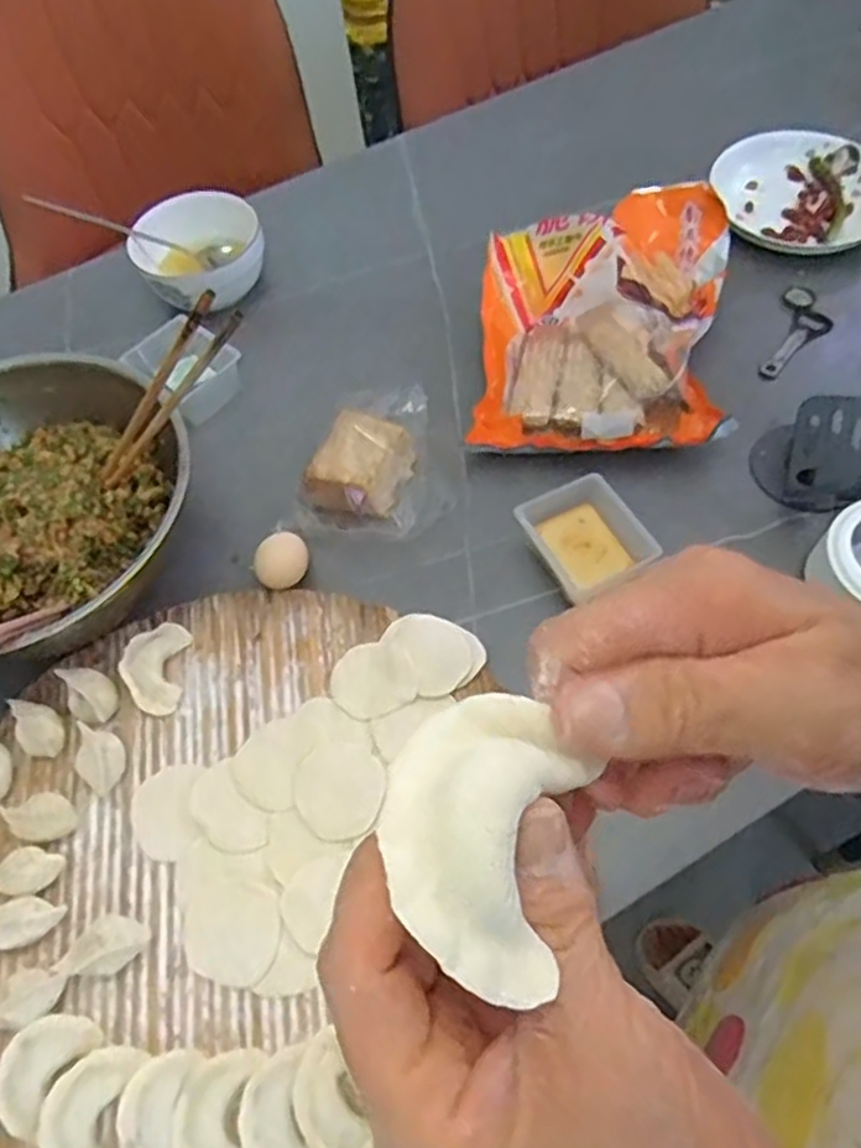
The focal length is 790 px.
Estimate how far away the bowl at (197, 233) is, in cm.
79.1
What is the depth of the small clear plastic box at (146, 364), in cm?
72.7
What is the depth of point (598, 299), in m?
0.646
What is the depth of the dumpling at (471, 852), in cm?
17.0
